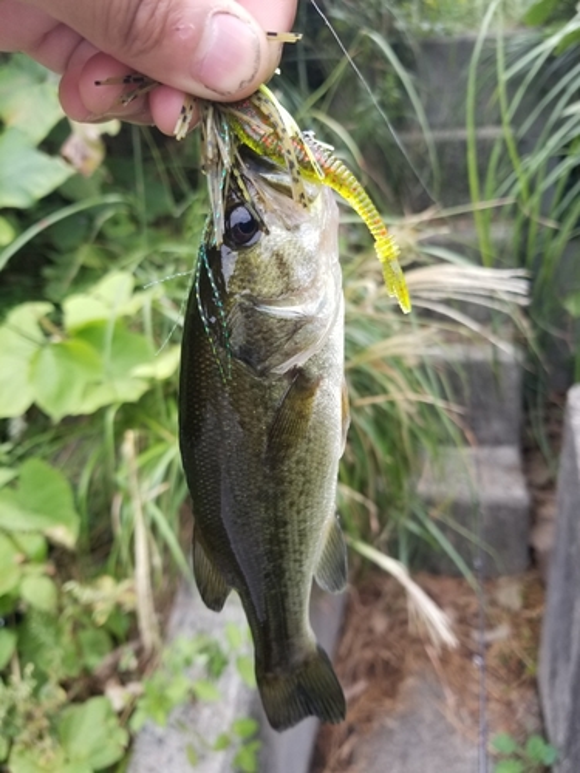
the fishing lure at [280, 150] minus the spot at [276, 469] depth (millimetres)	-41
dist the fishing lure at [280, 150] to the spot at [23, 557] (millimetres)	230
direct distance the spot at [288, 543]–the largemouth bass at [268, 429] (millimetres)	42
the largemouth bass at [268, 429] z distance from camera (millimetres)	274
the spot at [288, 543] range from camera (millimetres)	297
